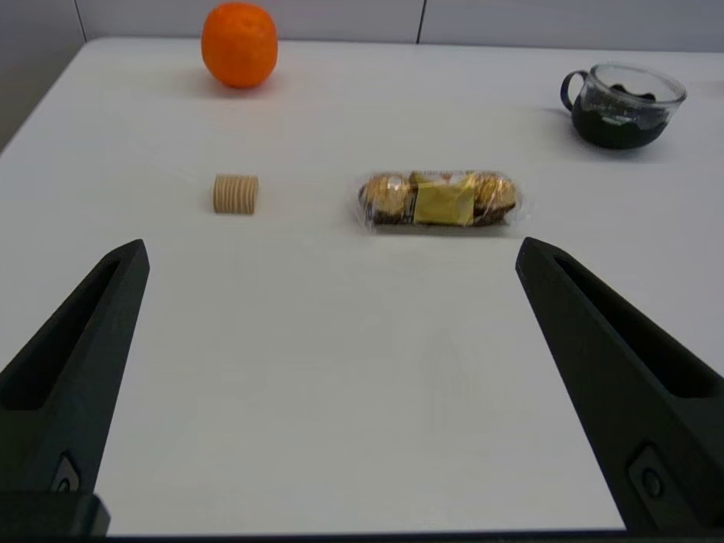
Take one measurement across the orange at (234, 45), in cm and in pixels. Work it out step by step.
Actual size ~ 7.2 cm
Edges: (201, 45), (277, 45)
Size in pixels = 277 - 201 = 76 px
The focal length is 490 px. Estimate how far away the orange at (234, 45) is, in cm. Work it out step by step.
Depth = focal length * actual size / size in pixels = 490 * 7.2 / 76 = 46.4 cm
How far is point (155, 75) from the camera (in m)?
0.516
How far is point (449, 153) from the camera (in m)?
0.425
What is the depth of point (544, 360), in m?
0.280
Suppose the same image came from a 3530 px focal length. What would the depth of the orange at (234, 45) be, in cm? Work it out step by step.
Depth = focal length * actual size / size in pixels = 3530 * 7.2 / 76 = 334.4 cm
